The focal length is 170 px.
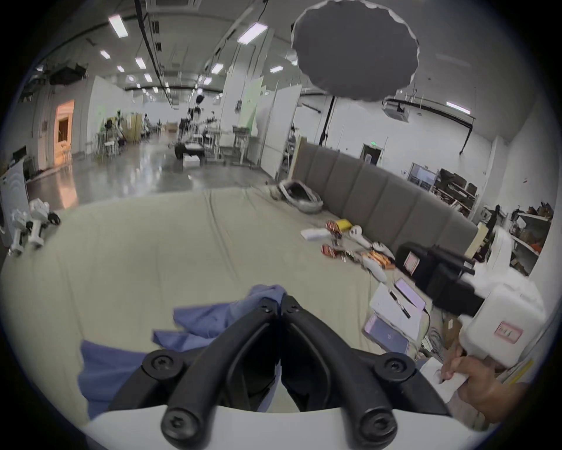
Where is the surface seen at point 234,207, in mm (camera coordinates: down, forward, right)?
(-84, 756, -217)

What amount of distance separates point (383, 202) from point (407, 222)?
135 mm

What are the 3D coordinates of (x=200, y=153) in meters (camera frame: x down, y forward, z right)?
(-1.647, 3.300, -1.837)

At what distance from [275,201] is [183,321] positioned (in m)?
0.75

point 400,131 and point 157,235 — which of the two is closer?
point 157,235

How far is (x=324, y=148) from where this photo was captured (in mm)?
834

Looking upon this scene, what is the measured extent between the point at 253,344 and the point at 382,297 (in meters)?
0.56

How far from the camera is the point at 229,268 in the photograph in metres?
0.44

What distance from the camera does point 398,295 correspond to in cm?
47.6

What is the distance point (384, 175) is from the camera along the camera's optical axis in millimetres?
599

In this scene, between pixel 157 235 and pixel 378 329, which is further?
pixel 157 235

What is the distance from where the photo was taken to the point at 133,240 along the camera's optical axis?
16.03 inches

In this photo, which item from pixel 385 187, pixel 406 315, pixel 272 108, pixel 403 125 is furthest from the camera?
pixel 403 125

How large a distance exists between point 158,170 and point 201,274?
320.2 cm

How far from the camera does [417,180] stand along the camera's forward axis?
13.620 feet

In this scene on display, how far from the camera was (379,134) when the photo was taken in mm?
4848

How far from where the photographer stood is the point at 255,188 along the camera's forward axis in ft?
3.39

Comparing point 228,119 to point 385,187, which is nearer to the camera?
point 385,187

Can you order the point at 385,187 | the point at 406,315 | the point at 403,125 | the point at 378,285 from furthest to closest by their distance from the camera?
the point at 403,125 > the point at 385,187 > the point at 378,285 > the point at 406,315

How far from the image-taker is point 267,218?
737 millimetres

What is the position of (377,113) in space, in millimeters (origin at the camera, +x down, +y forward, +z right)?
(-4290, 4720, 3681)

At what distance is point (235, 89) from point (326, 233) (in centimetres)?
601.7

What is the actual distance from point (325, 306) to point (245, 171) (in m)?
3.30
